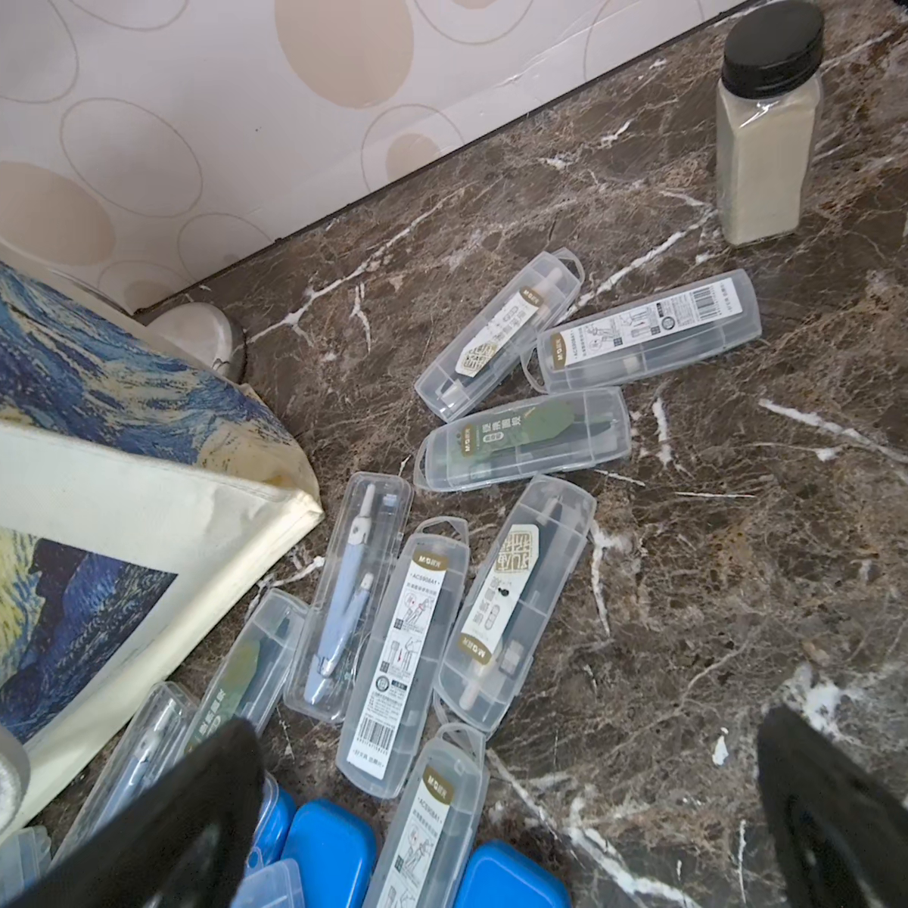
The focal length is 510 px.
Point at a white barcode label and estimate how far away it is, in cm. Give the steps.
Position in the image: (683, 310)
Edge pixels: (551, 352), (736, 294)
Apparent size = √((736 - 551)² + (352 - 294)²) = 194 px
Real size ≈ 10.9 cm
Depth = focal length × real size / apparent size = 510 × 10.9 / 194 = 28.7 cm
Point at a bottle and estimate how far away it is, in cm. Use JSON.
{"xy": [769, 92], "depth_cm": 23.7}
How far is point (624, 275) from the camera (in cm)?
34.2
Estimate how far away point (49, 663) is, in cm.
27.5
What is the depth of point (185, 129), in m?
0.438
